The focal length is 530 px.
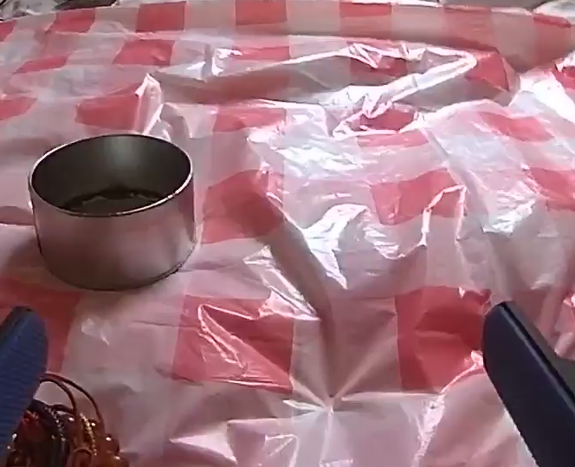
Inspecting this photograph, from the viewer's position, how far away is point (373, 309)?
0.875 ft

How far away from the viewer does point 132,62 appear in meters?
0.525

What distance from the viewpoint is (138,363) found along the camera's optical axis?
9.41 inches

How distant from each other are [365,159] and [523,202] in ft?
0.428

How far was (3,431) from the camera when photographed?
0.087 meters

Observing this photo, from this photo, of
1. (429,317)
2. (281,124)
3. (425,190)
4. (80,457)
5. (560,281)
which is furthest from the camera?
(281,124)

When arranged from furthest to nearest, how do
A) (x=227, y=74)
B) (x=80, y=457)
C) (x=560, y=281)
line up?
(x=227, y=74), (x=560, y=281), (x=80, y=457)

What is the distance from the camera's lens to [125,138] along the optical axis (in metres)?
0.338

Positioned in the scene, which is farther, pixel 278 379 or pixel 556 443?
pixel 278 379

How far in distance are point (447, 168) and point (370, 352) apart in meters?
0.190

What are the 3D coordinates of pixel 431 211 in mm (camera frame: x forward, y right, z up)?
(328, 91, 12)

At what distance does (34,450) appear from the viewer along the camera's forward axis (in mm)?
182

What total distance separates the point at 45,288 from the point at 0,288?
2.7cm

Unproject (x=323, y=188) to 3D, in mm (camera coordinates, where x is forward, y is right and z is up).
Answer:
(368, 25, 31)

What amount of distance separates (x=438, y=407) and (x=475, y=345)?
0.153 ft

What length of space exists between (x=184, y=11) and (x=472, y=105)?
1.184 feet

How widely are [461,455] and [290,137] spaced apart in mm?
295

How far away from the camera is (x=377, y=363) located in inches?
9.71

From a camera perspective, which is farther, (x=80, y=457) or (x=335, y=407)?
(x=335, y=407)

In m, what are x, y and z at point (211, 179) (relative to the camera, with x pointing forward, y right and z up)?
(0.379, -0.054, 0.038)

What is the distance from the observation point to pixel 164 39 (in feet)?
1.858

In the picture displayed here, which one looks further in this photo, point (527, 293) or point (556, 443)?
point (527, 293)

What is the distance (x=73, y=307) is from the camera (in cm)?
26.6
